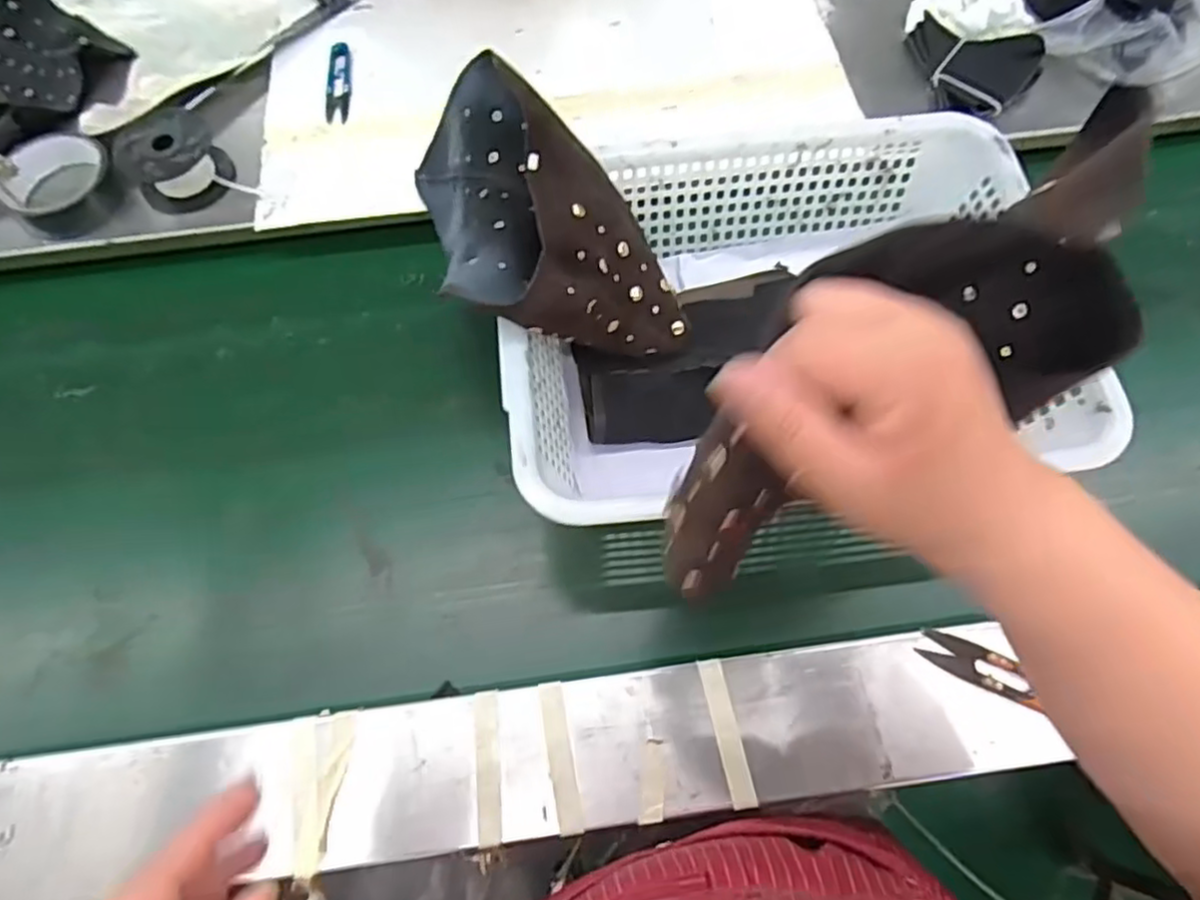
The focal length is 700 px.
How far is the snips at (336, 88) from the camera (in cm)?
68.3
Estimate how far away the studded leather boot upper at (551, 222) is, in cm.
52.9
